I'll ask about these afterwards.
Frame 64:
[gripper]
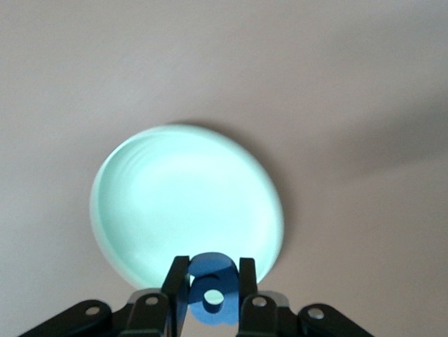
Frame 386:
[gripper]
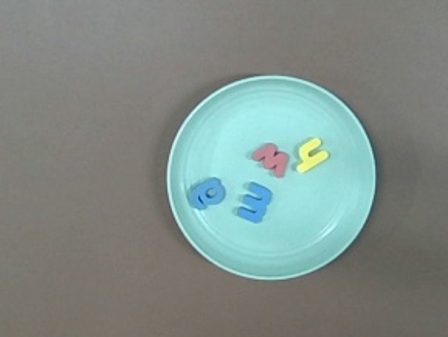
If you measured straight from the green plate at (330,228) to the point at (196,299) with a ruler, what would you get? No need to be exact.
Around 16 centimetres.

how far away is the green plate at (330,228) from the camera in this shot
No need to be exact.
Around 60 centimetres.

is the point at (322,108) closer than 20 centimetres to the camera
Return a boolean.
False

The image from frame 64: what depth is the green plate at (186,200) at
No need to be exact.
Around 35 centimetres.

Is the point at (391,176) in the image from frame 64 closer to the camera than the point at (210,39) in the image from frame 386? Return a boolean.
True

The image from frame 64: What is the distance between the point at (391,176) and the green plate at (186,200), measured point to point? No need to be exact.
Around 20 centimetres.

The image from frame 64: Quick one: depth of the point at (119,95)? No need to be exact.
Around 34 centimetres.

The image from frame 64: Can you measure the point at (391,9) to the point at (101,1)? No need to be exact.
Around 26 centimetres.

